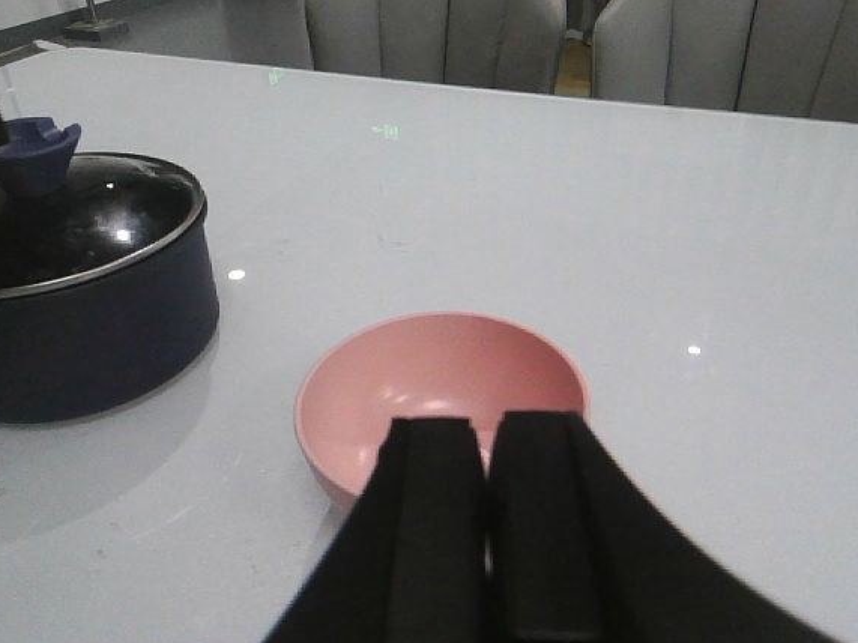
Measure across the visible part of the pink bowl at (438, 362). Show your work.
Actual span ≈ 14.2 cm
Edge pixels: (298, 437), (562, 352)
Span in the image = √((562 − 298)² + (437 − 352)²) = 277 px
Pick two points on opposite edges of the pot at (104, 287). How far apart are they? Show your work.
Actual span ≈ 16.2 cm
Edge pixels: (105, 153), (105, 409)
Span in the image = 409 − 153 = 256 px
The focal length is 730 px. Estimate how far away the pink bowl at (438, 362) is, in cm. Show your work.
Distance = focal length × actual span ÷ span in the image = 730 × 14.2 ÷ 277 = 37.4 cm
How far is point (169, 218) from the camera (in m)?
0.423
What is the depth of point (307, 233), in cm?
60.1
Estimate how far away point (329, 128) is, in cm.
80.4
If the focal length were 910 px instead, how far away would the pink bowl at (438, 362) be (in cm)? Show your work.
Distance = focal length × actual span ÷ span in the image = 910 × 14.2 ÷ 277 = 46.6 cm
